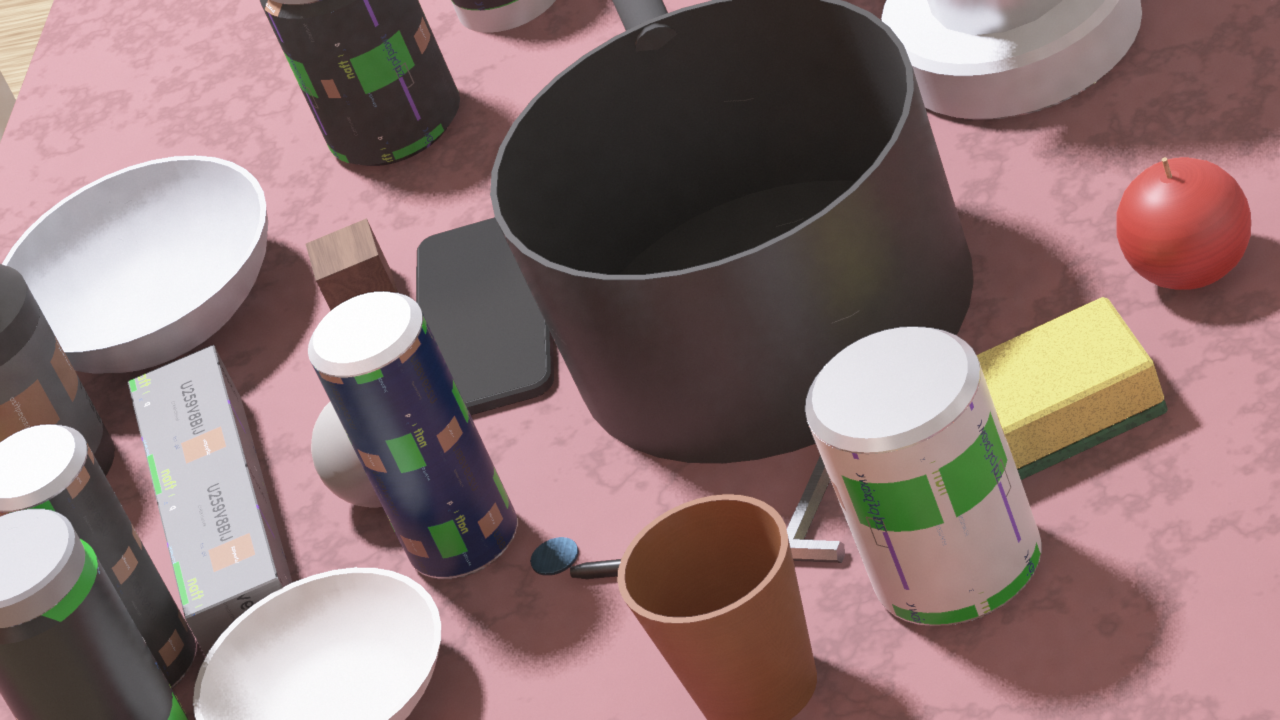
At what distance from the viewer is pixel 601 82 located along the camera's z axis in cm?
182.5

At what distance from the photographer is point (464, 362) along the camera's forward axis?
1849 mm

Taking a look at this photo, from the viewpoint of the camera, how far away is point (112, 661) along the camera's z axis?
163.9cm

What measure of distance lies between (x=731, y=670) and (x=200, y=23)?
727 millimetres

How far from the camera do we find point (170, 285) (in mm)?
1982

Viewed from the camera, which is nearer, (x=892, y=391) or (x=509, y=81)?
(x=892, y=391)

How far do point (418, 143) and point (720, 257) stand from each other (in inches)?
8.60

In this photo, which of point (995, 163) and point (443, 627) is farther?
point (995, 163)

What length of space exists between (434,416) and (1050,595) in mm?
281

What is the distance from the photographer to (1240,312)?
171.3 centimetres

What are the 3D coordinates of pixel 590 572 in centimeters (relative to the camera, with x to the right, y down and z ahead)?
(-2.2, 9.4, 171.2)

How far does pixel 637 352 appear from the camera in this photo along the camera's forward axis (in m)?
1.711

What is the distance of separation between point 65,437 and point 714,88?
1.197ft

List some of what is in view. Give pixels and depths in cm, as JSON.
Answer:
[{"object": "cup", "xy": [711, 575], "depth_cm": 162.7}, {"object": "bowl", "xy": [145, 260], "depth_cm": 200.0}]

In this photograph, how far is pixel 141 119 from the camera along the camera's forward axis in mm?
2116

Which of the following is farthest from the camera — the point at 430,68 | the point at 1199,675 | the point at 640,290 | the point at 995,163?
the point at 430,68

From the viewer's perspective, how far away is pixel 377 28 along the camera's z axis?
1954 mm

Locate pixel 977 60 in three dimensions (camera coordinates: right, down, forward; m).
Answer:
(0.162, -0.143, 1.853)
